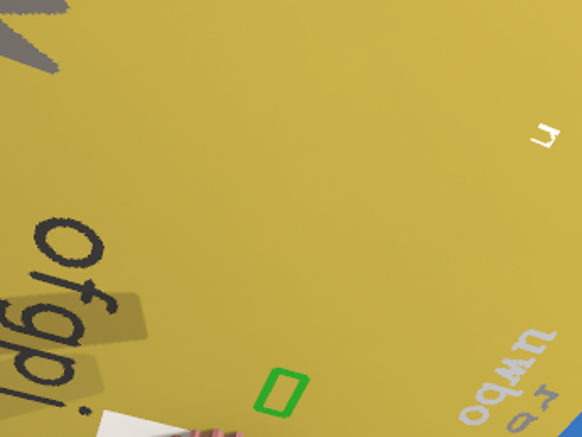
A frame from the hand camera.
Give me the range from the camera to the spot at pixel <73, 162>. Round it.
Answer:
about 16 centimeters
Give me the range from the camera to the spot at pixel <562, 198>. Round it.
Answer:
about 15 centimeters
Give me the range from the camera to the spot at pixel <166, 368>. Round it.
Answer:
about 20 centimeters
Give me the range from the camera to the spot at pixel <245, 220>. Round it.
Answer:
about 17 centimeters
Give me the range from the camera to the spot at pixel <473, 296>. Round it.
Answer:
about 17 centimeters
